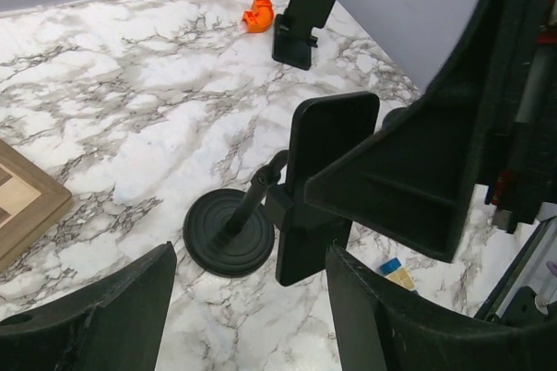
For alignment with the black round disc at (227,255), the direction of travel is left.
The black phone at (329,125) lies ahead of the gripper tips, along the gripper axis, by 101 mm.
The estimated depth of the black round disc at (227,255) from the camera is 423 mm.
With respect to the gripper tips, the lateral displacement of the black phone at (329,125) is 46 mm right.
